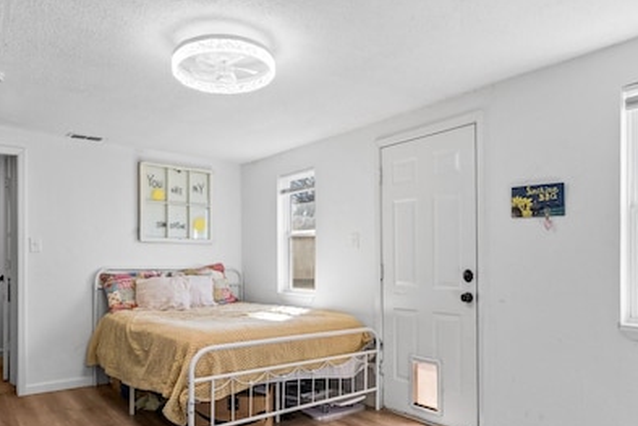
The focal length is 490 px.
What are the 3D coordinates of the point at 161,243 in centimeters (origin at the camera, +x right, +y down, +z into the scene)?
(-155, 31, 472)

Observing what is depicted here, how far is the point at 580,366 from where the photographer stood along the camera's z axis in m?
2.56

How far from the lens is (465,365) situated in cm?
311

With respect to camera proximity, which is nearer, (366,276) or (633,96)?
(633,96)

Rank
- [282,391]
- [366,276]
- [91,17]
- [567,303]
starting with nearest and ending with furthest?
1. [91,17]
2. [567,303]
3. [282,391]
4. [366,276]

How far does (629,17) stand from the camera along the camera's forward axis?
2.29m

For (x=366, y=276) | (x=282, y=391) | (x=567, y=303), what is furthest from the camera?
(x=366, y=276)

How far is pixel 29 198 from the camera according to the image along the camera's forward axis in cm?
403

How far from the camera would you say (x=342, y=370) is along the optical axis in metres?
3.45

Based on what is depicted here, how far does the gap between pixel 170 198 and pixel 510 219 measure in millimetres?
3199

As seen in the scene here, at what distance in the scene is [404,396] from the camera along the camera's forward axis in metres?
3.49

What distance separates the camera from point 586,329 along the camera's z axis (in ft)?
8.37

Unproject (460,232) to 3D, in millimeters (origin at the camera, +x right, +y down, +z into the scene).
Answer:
(925, 139, 3231)

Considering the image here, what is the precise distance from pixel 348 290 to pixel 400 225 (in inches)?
29.3

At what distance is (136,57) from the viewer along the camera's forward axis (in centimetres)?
263

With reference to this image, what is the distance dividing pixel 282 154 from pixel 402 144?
152 cm

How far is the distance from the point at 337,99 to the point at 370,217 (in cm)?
99

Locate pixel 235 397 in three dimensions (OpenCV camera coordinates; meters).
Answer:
(-0.53, 1.18, 2.99)

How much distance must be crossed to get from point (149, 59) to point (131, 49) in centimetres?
13

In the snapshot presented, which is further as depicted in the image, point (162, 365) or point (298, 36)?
point (162, 365)

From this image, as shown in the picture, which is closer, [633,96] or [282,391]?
[633,96]

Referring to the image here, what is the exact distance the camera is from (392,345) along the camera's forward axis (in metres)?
3.61

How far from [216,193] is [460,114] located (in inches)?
110
